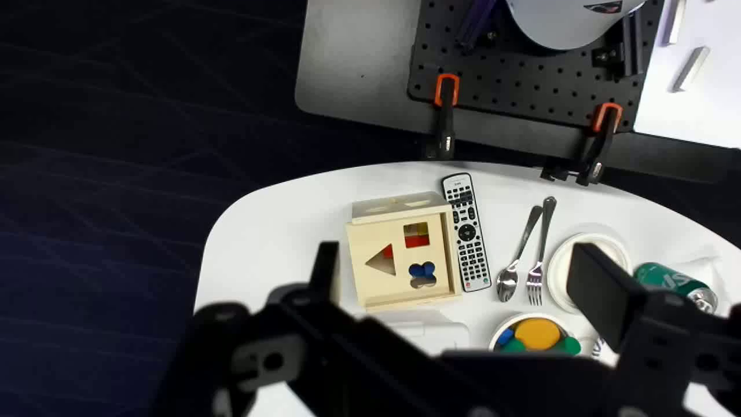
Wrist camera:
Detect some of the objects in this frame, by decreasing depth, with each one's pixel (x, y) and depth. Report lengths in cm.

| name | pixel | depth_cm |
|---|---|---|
| metal fork | [534, 283] | 74.8 |
| metal spoon | [507, 280] | 73.7 |
| remote control | [458, 190] | 70.5 |
| wooden shape sorter box | [402, 248] | 67.0 |
| white plastic container | [430, 331] | 64.3 |

